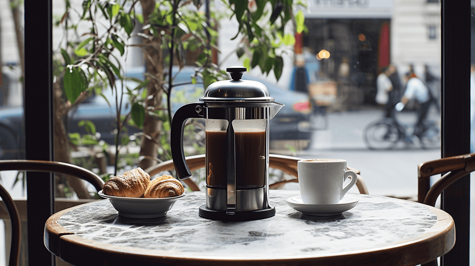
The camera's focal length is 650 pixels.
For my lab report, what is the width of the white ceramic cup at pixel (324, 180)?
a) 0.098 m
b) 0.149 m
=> a
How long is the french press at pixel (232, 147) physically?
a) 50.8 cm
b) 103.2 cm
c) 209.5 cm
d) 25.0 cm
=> d
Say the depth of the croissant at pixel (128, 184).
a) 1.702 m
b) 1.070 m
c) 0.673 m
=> b
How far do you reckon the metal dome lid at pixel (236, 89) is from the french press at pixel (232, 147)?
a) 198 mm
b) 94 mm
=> b
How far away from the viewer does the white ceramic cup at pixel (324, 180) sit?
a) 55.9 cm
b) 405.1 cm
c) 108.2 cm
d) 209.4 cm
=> c
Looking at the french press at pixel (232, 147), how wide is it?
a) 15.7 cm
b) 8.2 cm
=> a
